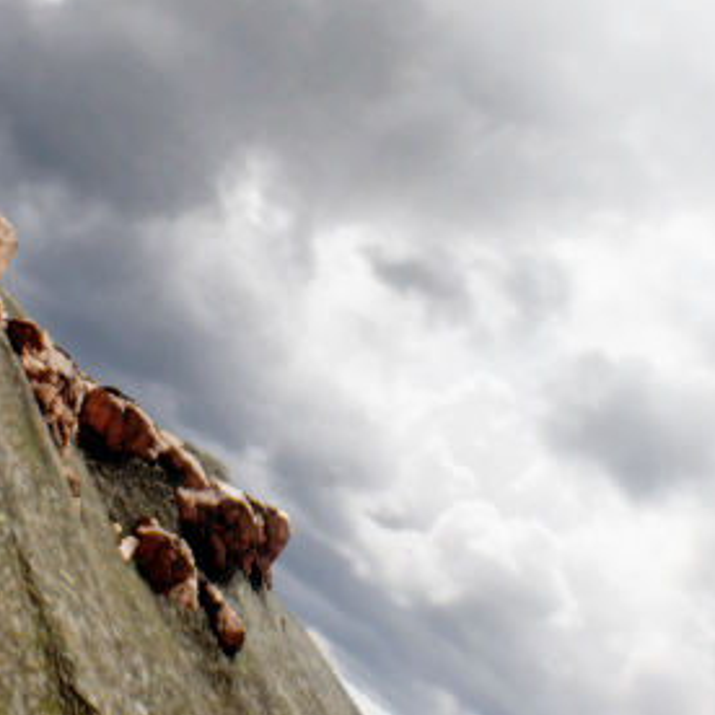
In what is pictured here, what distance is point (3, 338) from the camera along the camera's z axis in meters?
59.5

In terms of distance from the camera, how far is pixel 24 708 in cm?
3786

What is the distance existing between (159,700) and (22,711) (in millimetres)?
20841

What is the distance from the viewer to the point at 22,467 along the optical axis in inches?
1987

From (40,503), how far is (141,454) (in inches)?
1179

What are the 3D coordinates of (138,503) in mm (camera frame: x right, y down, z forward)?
(-19381, 11573, 75882)

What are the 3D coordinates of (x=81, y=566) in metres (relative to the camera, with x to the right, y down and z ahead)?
(-17.08, 11.82, 53.94)

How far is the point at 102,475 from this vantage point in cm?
7481

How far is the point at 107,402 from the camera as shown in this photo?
8027cm

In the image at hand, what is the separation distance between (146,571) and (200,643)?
22.5 feet

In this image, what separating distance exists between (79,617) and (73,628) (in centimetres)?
206

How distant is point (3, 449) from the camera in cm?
4839

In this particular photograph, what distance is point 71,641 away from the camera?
44036 millimetres

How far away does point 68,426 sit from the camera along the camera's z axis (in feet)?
205

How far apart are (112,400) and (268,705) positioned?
29116 millimetres

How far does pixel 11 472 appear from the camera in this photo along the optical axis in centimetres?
4792

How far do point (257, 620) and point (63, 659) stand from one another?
145ft

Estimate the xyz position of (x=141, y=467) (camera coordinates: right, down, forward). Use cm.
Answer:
(-2029, 901, 7968)
